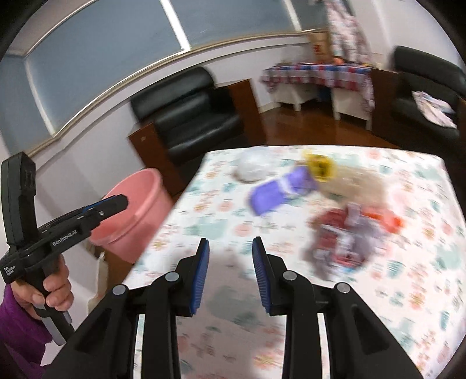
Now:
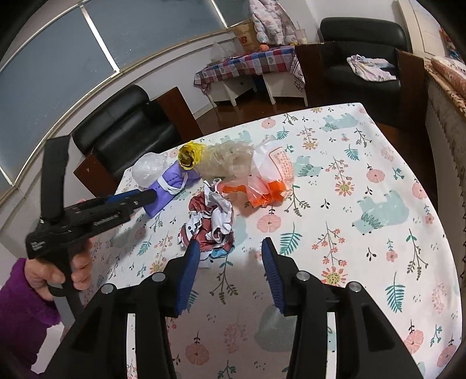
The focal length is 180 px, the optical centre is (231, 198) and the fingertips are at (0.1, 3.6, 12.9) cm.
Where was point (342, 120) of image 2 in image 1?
[429, 172]
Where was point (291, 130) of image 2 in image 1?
[394, 168]
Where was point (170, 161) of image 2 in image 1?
[277, 161]
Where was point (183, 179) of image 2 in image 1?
[306, 187]
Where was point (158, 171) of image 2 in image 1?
[266, 168]
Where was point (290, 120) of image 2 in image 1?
[391, 157]
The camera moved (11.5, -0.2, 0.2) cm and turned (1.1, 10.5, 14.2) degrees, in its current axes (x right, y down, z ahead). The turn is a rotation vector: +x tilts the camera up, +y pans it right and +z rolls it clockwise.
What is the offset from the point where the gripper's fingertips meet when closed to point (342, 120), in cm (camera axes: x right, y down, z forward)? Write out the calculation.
In image 1: (429, 172)
Lens distortion: too large to triangulate
Depth by eye ~ 21.8 cm
Right of the camera ~ 17.0 cm
Down from the camera ~ -11.8 cm
From the fingertips = (right, down, depth) - fingertips = (17.0, -11.8, 21.8) - (0.1, 3.6, 12.9) = (16.9, -15.4, 8.9) cm
Between the fingers? no
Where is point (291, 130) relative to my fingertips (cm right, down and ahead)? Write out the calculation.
In image 1: (394, 168)
Lens distortion: too large to triangulate
Depth by eye ~ 24.8 cm
Right of the camera ~ 9.0 cm
Down from the camera ~ -10.3 cm
From the fingertips = (right, down, depth) - fingertips = (9.0, -10.3, 24.8) - (0.1, 3.6, 12.9) = (8.9, -13.9, 11.9) cm
Between the fingers? no
